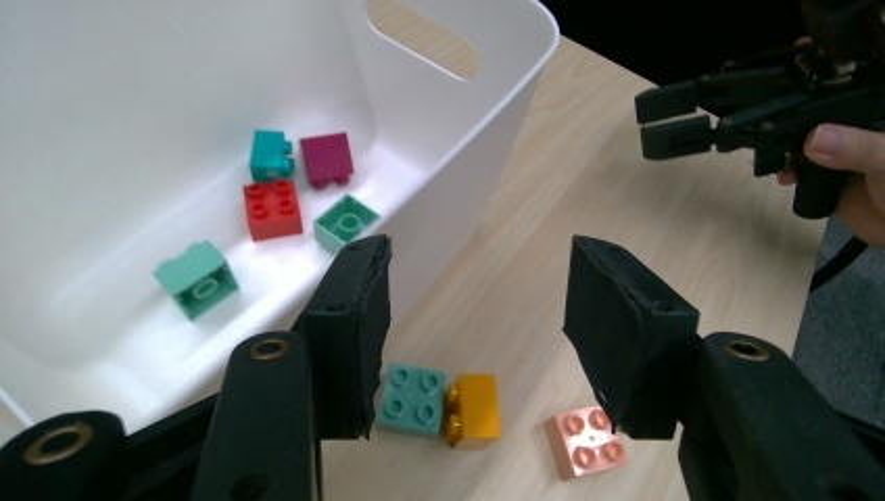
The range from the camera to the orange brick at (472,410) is 22 centimetres.
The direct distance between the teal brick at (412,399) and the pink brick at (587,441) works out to 9 centimetres.
